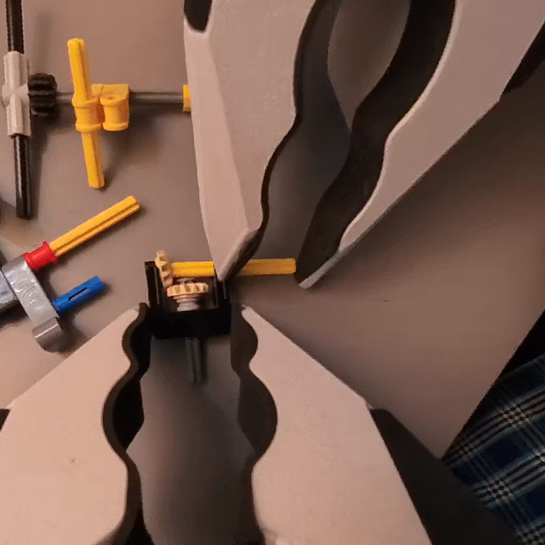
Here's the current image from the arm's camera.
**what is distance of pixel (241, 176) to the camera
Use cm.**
about 11.7 centimetres

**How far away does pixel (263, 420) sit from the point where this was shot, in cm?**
about 9.5 centimetres

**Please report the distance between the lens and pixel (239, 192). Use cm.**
about 12.0 centimetres

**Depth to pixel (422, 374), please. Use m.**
about 0.160 metres

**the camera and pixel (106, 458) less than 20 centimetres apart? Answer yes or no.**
yes

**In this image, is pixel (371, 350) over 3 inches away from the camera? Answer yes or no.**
yes

